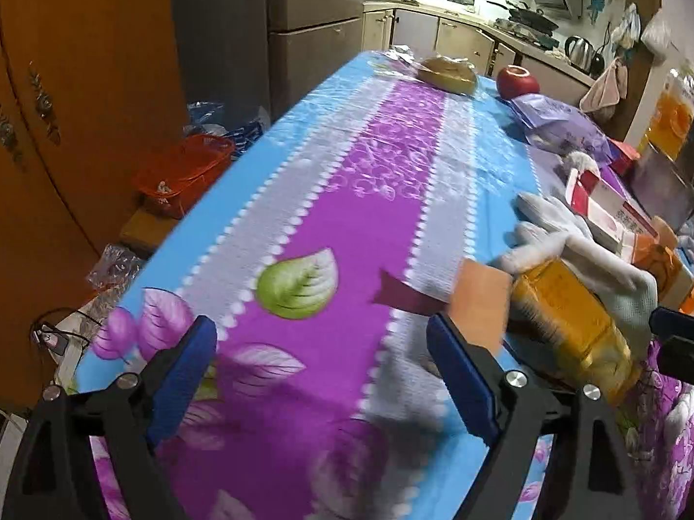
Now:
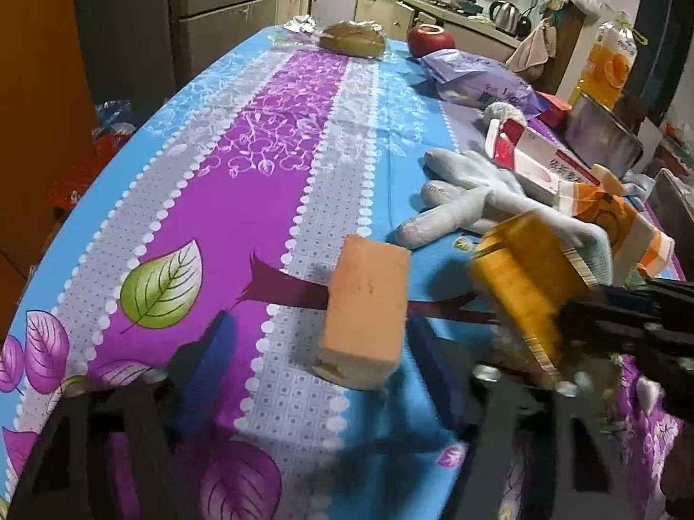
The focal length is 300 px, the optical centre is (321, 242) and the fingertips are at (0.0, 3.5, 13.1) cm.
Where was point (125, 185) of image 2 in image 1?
[254, 189]
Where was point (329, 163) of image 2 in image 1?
[439, 196]
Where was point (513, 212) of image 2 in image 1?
[585, 255]
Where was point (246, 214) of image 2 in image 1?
[374, 232]
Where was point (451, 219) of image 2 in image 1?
[538, 256]
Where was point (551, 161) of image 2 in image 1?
[618, 211]
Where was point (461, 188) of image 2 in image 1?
[545, 230]
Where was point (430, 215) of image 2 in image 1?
[523, 251]
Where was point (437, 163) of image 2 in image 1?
[527, 207]
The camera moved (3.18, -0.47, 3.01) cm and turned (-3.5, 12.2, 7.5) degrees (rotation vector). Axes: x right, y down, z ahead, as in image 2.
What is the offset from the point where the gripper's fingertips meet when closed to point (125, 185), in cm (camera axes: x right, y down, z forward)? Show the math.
Same point in image 1: (254, 189)
Lens distortion: too large to triangulate
Estimated depth: about 16.4 cm
Right of the camera: about -12.9 cm
Down from the camera: about -3.7 cm
Offset = (right, down, depth) - fingertips = (-12.9, -3.7, 16.4) - (0.0, 3.5, 13.1) = (-12.9, -7.2, 3.3) cm
Between the fingers? no
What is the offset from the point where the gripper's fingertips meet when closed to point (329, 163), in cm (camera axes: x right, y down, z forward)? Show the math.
Same point in image 1: (439, 196)
Lens distortion: too large to triangulate
Estimated depth: about 19.3 cm
Right of the camera = (x - centre x) * depth / focal length = (329 - 321) * 19.3 / 300 = 0.5 cm
Down from the camera = (y - centre y) * depth / focal length = (163 - 242) * 19.3 / 300 = -5.1 cm
Offset = (right, down, depth) - fingertips = (0.5, -5.1, 19.3) - (0.0, 3.5, 13.1) = (0.5, -8.6, 6.2) cm
Between the fingers? no
